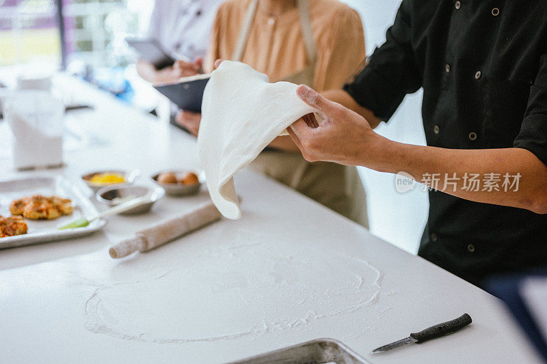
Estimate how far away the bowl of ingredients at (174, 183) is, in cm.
156.2
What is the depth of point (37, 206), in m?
1.329
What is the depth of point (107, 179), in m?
1.593
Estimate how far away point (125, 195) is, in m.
1.474
